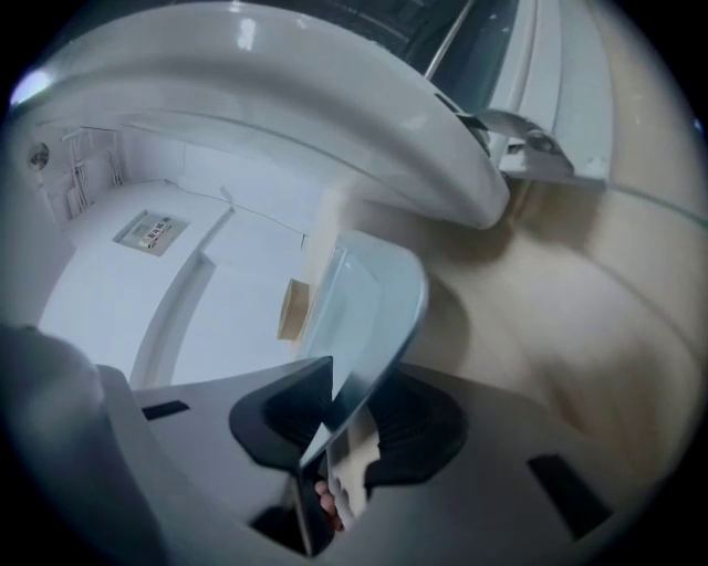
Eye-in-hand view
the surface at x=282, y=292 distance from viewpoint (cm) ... 127
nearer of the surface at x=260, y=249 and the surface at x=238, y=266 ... surface at x=238, y=266
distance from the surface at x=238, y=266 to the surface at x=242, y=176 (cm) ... 86
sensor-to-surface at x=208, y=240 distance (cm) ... 109
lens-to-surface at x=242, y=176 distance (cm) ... 123
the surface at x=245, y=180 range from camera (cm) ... 126
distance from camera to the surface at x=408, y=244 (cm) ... 12
